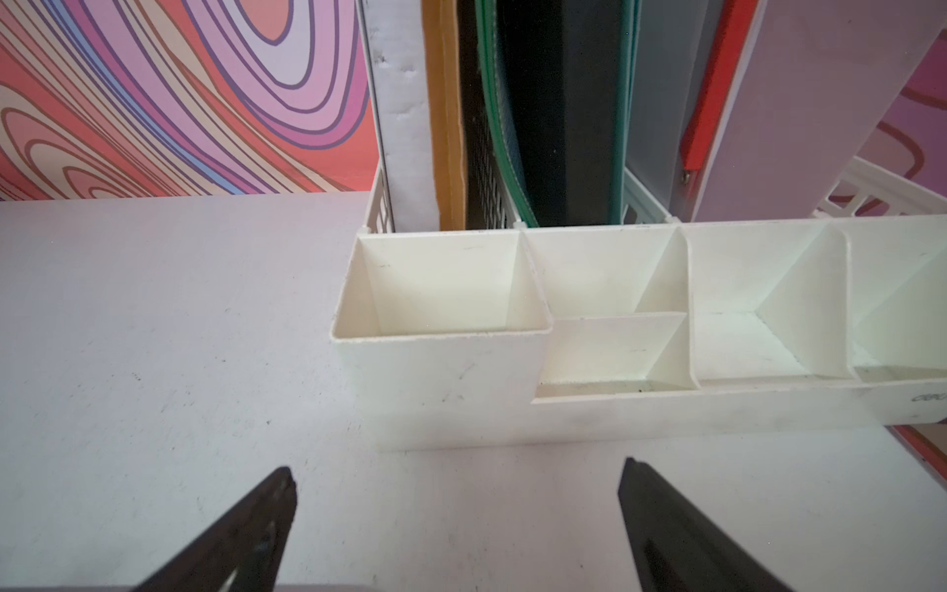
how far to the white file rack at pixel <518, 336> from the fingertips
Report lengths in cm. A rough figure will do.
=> 6
